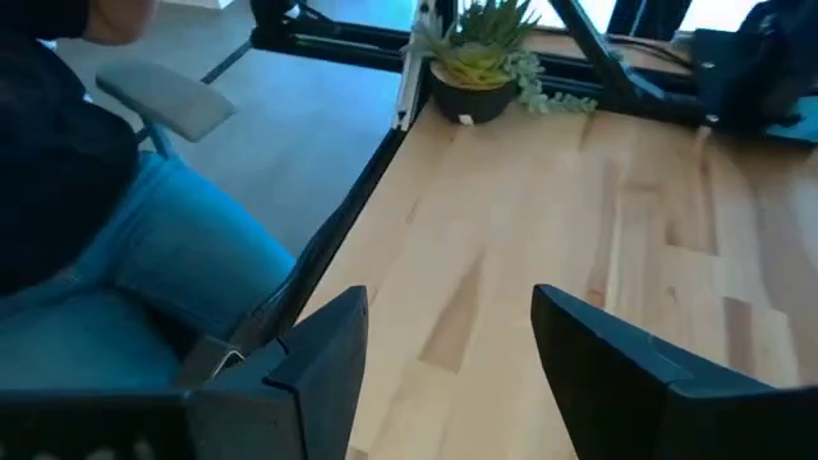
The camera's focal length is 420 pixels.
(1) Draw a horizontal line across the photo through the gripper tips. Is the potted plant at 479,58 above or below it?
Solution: Above
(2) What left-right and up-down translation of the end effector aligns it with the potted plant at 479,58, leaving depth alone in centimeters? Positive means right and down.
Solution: (5.2, -7.1)
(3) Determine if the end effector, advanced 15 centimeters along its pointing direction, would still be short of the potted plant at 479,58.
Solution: Yes
